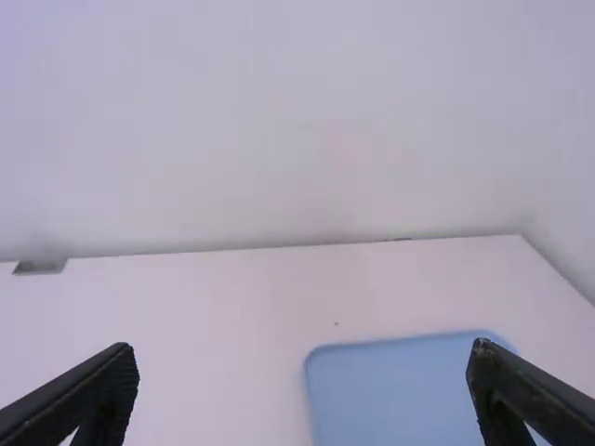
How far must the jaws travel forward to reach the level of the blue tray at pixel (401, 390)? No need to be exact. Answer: 22 centimeters
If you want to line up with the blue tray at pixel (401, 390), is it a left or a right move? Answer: right
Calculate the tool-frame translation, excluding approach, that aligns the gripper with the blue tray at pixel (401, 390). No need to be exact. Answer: right by 11 centimeters; down by 27 centimeters
